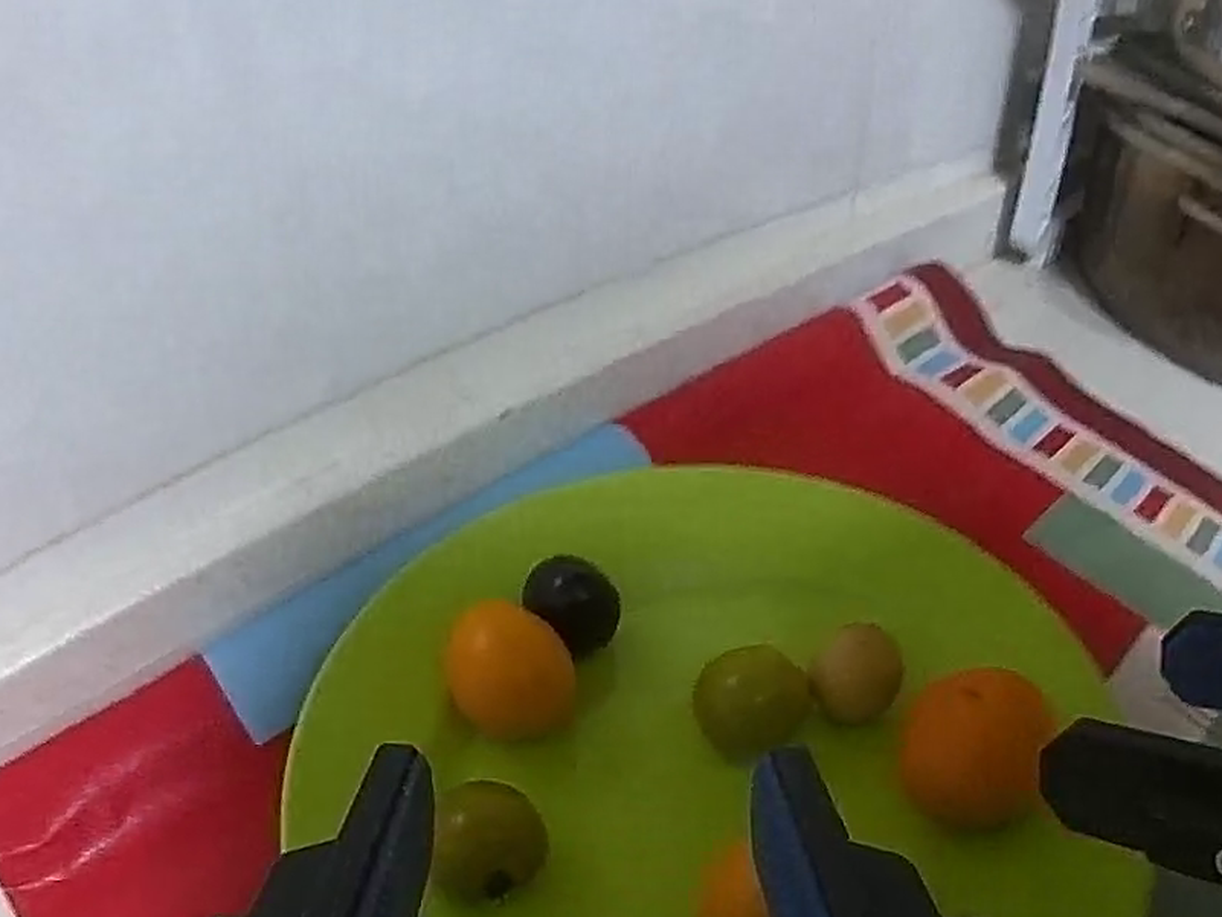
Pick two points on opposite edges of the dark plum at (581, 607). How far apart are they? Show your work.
Actual span ≈ 2.9 cm
Edges: (537, 565), (613, 638)
Span in the image = √((613 − 537)² + (638 − 565)²) = 105 px
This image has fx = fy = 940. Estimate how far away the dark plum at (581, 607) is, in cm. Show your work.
Distance from the camera = focal length × actual span ÷ span in the image = 940 × 2.9 ÷ 105 = 26.0 cm
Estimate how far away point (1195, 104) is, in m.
0.33
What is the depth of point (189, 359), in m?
0.22
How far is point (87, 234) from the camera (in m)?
0.19
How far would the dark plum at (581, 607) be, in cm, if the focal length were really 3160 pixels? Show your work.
Distance from the camera = focal length × actual span ÷ span in the image = 3160 × 2.9 ÷ 105 = 87.3 cm
